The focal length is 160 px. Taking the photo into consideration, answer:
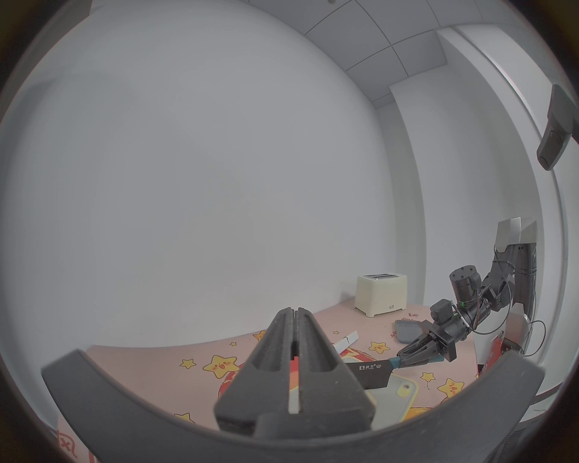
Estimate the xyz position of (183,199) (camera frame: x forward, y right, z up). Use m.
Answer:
(0.360, -0.281, 0.081)

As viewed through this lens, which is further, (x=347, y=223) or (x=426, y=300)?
(x=426, y=300)

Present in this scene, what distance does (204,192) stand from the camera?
1.304 feet

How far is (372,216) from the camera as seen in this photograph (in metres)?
1.038

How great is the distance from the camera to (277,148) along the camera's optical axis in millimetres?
566

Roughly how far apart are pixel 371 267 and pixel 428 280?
2.167 ft

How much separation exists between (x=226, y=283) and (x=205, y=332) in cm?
15.4

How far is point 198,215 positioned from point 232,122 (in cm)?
32.7

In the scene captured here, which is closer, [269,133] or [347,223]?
[269,133]

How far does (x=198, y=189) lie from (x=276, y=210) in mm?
261

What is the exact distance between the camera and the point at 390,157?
1.510 meters

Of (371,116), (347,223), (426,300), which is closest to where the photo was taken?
(347,223)

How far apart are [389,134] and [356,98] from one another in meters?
0.634

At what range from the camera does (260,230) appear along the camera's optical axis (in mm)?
498

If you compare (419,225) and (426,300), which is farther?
(419,225)

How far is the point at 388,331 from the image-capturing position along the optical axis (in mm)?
430

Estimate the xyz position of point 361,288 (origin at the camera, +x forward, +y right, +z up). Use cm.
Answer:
(64.0, 30.6, -25.6)

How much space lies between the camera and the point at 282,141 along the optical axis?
583mm

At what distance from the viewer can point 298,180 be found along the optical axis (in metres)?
0.624

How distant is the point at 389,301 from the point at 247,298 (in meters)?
0.572

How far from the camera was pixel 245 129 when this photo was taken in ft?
1.575

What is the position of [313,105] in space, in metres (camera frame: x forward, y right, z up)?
(0.747, 0.122, 0.704)

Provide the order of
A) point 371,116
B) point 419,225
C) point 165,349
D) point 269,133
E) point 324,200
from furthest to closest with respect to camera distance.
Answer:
1. point 371,116
2. point 419,225
3. point 324,200
4. point 269,133
5. point 165,349
